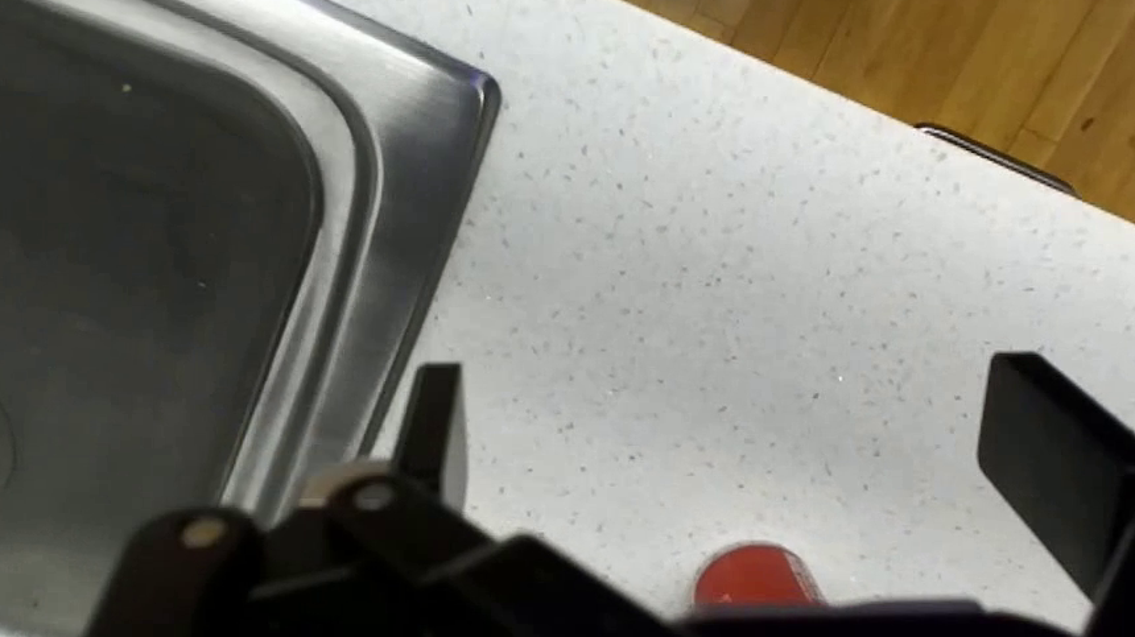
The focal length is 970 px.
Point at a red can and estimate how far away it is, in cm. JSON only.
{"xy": [755, 579], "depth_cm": 42.3}
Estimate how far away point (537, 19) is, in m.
0.363
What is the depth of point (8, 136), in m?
0.473
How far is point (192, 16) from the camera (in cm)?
36.8
